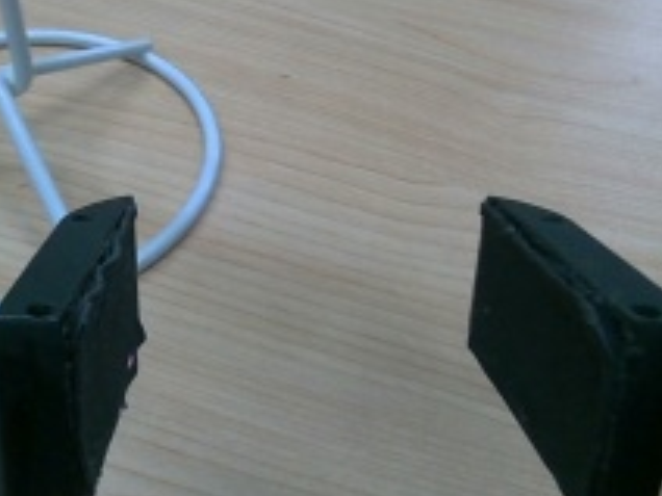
The spot at (457,116) is how far from the spot at (435,457) (metres)? Use a full sentence.
The estimated distance from the spot at (457,116) to the spot at (435,457) is 0.130 m.
Could you estimate how far the spot at (435,457) is from the camera (metres)? Use a full sentence.
The distance from the camera to the spot at (435,457) is 0.162 m.
Could you figure out which of the spot at (457,116) and the spot at (329,276) is farther away? Use a full sentence.
Of the two, the spot at (457,116) and the spot at (329,276), the farther is the spot at (457,116).
between the spot at (176,251) and the spot at (491,325) which is further from camera
Use a full sentence.
Measured from the camera, the farther of the spot at (176,251) and the spot at (491,325) is the spot at (176,251).
